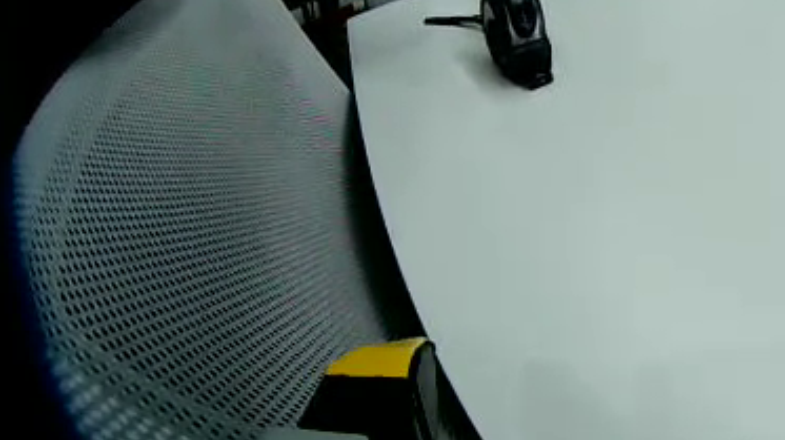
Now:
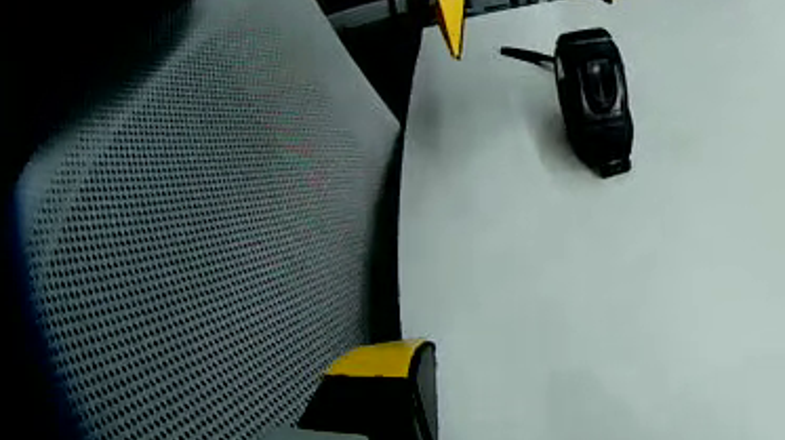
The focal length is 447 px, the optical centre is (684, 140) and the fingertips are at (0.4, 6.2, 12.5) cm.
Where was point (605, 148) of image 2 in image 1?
[530, 65]
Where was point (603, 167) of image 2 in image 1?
[530, 81]
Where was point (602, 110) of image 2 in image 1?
[526, 34]
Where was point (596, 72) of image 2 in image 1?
[519, 3]
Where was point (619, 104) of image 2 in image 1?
[539, 29]
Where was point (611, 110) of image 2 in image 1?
[533, 34]
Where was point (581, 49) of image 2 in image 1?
out of view
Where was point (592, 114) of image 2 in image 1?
[518, 39]
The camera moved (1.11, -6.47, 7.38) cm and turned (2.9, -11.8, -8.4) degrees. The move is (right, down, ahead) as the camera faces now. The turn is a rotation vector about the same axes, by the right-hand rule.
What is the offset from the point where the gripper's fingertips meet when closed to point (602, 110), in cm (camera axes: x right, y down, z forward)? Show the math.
Match in image 1: (526, 34)
Lens distortion: too large to triangulate
Depth ≈ 31.8 cm
Right of the camera = (x − centre x) × depth ÷ focal length = (602 − 684) × 31.8 ÷ 447 = -5.8 cm
Down from the camera = (y − centre y) × depth ÷ focal length = (110 − 140) × 31.8 ÷ 447 = -2.1 cm
Offset = (right, down, depth) − fingertips = (-5.8, -2.1, 31.8) − (0.4, 6.2, 12.5) = (-6.2, -8.3, 19.3) cm
Is that point where the fingertips would close? no
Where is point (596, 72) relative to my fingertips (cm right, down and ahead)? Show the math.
Match in image 1: (519, 3)
Lens distortion: too large to triangulate
Depth ≈ 31.6 cm
Right of the camera ≈ -6.4 cm
Down from the camera ≈ -4.9 cm
Offset = (right, down, depth) − fingertips = (-6.4, -4.9, 31.6) − (0.4, 6.2, 12.5) = (-6.8, -11.1, 19.1) cm
Is that point where the fingertips would close? no
